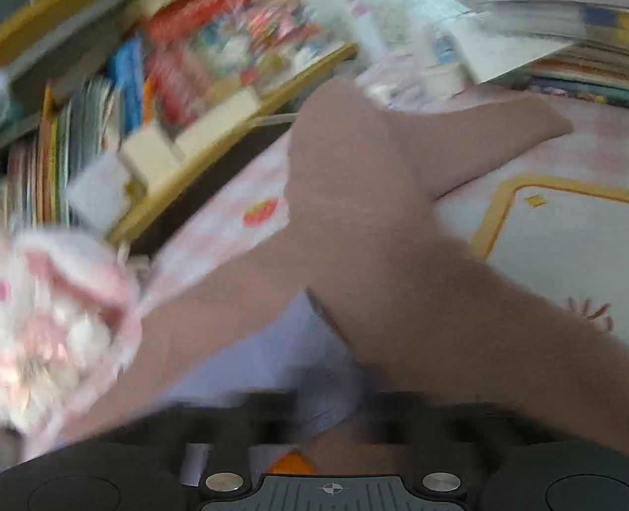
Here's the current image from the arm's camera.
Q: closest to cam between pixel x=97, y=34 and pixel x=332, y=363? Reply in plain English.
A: Closer: pixel x=332, y=363
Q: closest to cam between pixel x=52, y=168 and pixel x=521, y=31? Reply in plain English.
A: Closer: pixel x=521, y=31
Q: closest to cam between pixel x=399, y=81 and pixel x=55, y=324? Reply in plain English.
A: Closer: pixel x=55, y=324
